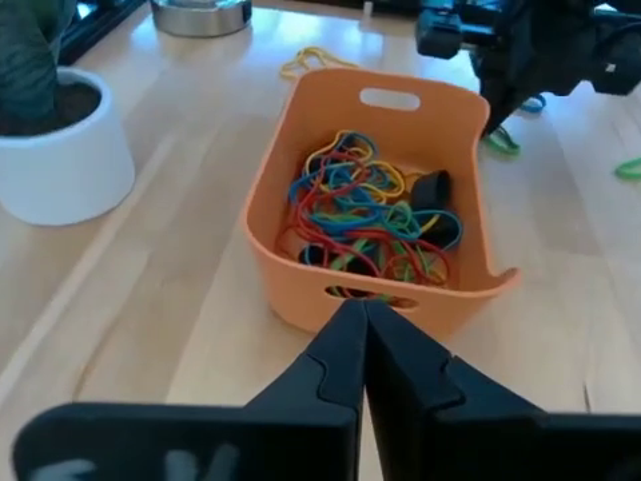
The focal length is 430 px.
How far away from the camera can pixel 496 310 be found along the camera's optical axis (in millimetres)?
292

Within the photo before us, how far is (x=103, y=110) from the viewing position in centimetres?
29.0

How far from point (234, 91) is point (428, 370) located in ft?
1.443

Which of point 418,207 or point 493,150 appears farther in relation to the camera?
point 493,150

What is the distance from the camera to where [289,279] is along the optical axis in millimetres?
221

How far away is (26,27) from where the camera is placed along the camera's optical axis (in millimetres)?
230

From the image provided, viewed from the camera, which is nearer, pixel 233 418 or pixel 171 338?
pixel 233 418

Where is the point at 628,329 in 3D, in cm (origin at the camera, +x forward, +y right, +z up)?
(29.0, 20.6, -5.9)

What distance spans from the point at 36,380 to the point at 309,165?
22.4cm

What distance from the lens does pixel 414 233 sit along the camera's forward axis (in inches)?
11.68

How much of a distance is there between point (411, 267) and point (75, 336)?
214 millimetres

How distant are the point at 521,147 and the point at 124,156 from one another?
0.362m

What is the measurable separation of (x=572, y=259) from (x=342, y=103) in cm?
21.4

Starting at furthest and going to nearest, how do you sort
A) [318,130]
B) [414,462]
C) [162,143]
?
[162,143] > [318,130] > [414,462]

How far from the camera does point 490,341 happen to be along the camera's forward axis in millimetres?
276

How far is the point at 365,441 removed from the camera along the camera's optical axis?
0.227 meters

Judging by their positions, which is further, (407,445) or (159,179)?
(159,179)

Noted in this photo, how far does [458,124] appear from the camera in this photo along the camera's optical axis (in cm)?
35.2

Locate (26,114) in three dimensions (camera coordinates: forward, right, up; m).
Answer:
(0.279, -0.195, 0.083)

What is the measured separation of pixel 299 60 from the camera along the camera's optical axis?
0.515 m

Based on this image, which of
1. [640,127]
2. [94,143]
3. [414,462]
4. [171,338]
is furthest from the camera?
[640,127]

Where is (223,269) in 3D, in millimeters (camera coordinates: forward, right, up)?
(296, -67, -20)

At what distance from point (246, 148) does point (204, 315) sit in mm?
178
